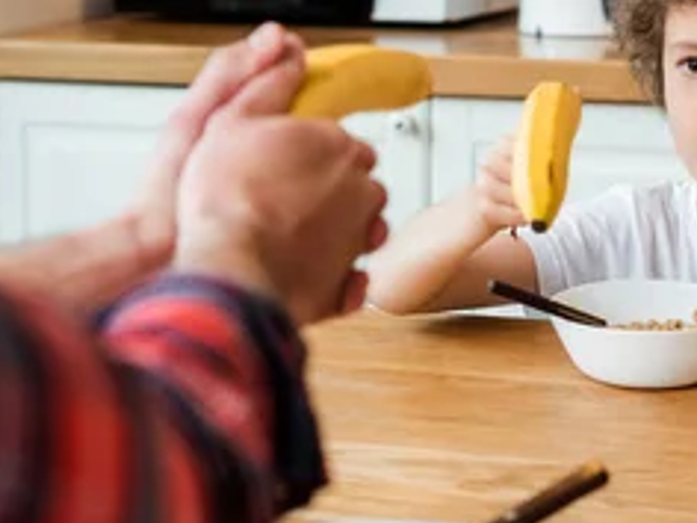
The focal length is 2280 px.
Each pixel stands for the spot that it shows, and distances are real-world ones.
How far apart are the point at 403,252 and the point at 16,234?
134 centimetres

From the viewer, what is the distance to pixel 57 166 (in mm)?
3050

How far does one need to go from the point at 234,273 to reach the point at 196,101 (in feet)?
0.78

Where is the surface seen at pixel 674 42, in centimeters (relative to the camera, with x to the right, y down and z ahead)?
(29, -20, 203)

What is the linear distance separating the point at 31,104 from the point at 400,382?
1517mm

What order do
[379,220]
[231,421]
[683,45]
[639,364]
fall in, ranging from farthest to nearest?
[683,45], [639,364], [379,220], [231,421]

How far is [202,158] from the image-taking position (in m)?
0.89

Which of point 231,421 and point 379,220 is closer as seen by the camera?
point 231,421

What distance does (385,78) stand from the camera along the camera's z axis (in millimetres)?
1250

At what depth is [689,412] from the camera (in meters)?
1.55

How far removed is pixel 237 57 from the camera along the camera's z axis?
103cm

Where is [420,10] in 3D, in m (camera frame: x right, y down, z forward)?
(0.10, -0.35, 3.14)

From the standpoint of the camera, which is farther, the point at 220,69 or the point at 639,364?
the point at 639,364

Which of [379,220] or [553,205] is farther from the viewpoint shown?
[553,205]

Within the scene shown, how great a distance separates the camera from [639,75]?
2236mm

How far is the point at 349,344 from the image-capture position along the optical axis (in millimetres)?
1769

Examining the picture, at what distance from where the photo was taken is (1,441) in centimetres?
55

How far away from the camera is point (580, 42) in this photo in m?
3.02

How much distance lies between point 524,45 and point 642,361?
1.41 metres

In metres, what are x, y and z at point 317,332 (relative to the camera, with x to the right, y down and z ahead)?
(-0.02, 0.06, 1.82)

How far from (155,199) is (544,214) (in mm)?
568

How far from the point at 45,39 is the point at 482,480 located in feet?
5.91

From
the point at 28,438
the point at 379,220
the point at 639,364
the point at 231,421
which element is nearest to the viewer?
the point at 28,438
